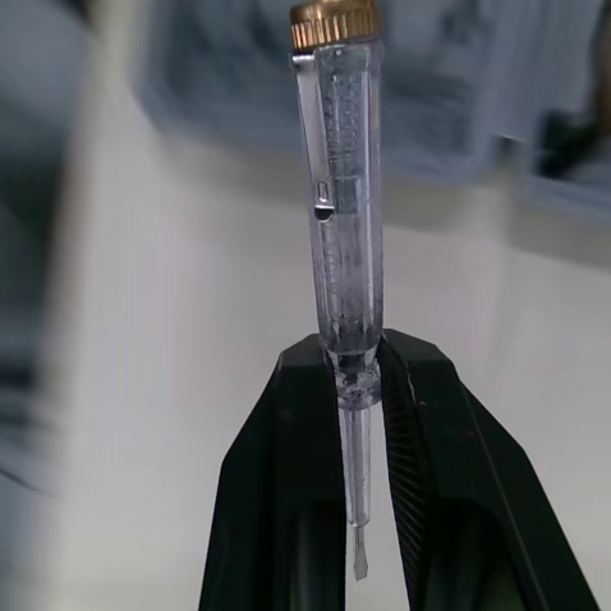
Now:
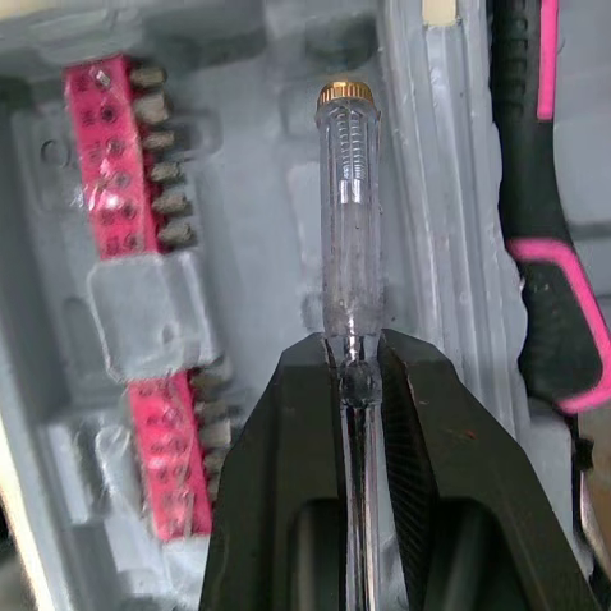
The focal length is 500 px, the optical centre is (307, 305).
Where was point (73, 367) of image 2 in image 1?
out of view
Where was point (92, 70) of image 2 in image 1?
out of view
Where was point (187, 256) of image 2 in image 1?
out of view
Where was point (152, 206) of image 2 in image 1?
out of view
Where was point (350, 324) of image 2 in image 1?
moved
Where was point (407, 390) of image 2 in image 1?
on the gripper
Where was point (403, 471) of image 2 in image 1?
on the gripper
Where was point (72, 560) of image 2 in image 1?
out of view
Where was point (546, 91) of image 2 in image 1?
out of view
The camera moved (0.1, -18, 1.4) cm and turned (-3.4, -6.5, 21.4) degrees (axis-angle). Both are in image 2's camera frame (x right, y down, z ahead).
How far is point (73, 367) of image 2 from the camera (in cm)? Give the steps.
Same point in image 1: out of view, so can't triangulate
Depth by eye ≈ 14.0 cm
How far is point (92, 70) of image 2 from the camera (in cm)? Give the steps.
Same point in image 1: out of view, so can't triangulate
Depth by eye ≈ 11.7 cm
